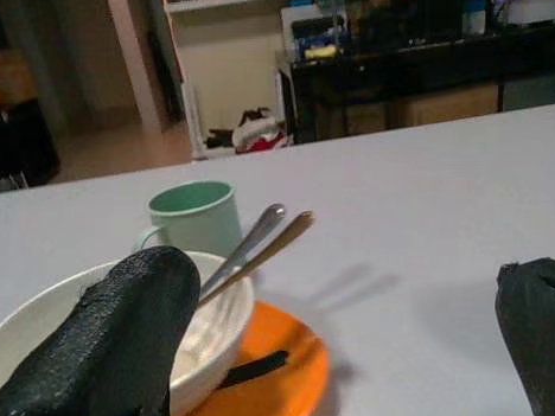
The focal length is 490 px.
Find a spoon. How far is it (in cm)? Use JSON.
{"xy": [273, 213], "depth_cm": 33.2}
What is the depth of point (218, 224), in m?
0.418
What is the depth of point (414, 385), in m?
0.301
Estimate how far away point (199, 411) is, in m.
0.296
